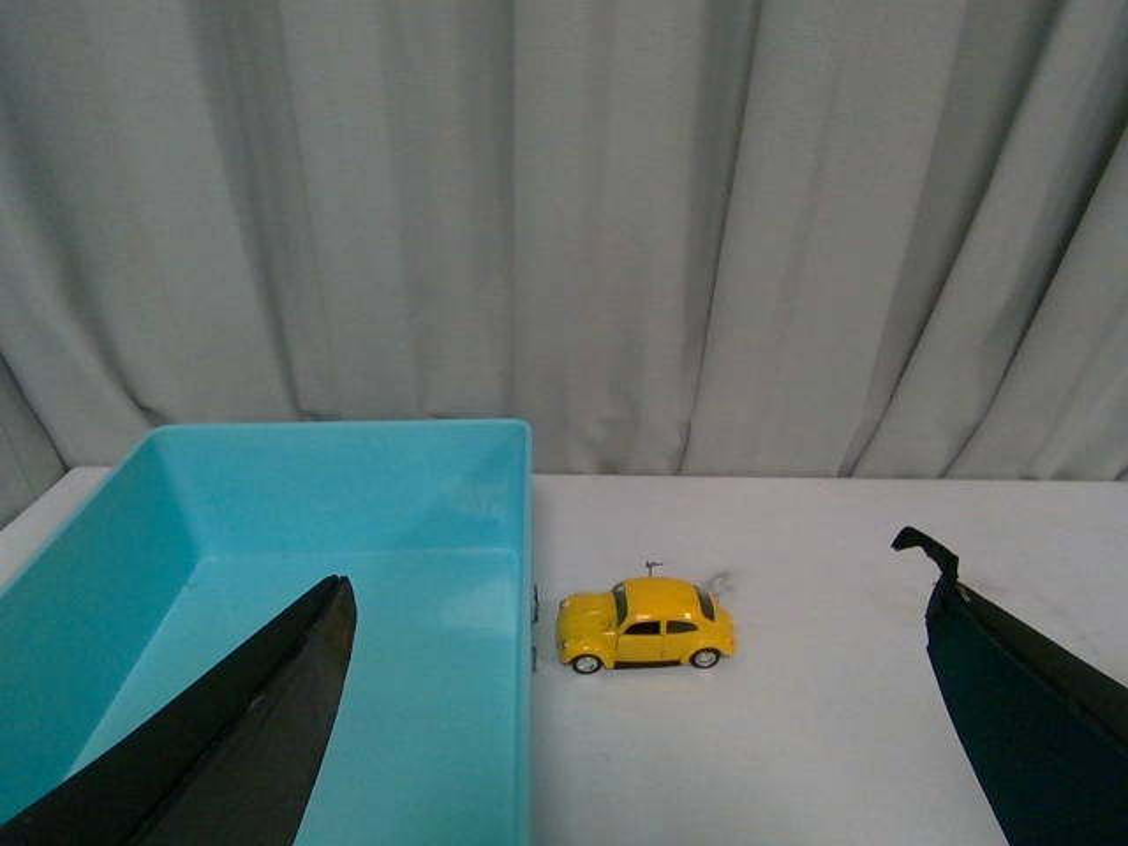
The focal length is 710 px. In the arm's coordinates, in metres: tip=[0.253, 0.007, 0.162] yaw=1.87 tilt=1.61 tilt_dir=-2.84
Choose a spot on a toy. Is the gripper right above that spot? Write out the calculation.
Toy: pixel (653, 621)
Where the gripper would land: below the picture
Offset right in the picture ≈ 0.046 m
Offset up in the picture ≈ 0.220 m
Picture right, in the arm's axes = (cos(yaw), sin(yaw)) = (cos(1.87), sin(1.87)) = (-0.295, 0.956)
Picture up, in the arm's axes = (-sin(yaw), cos(yaw)) = (-0.956, -0.295)
Move = offset right * picture right + offset up * picture up = 0.046 * (-0.295, 0.956) + 0.220 * (-0.956, -0.295) = (-0.224, -0.021) m
Target = tip + move = (0.253, 0.007) + (-0.224, -0.021) = (0.029, -0.014) m
Length of the move = sqrt((-0.224)^2 + (-0.021)^2) = 0.225 m
Lined up (within 0.02 m)? 0.225 >= 0.02, so no
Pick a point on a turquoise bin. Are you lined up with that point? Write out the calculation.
Turquoise bin: pixel (217, 520)
Where the gripper would land: below the picture
Offset right in the picture ≈ -0.238 m
Offset up in the picture ≈ 0.313 m
Picture right, in the arm's axes = (cos(yaw), sin(yaw)) = (cos(1.87), sin(1.87)) = (-0.295, 0.956)
Picture up, in the arm's axes = (-sin(yaw), cos(yaw)) = (-0.956, -0.295)
Move = offset right * picture right + offset up * picture up = -0.238 * (-0.295, 0.956) + 0.313 * (-0.956, -0.295) = (-0.229, -0.320) m
Target = tip + move = (0.253, 0.007) + (-0.229, -0.320) = (0.024, -0.313) m
Length of the move = sqrt((-0.229)^2 + (-0.320)^2) = 0.393 m
Lined up (within 0.02 m)? 0.393 >= 0.02, so no
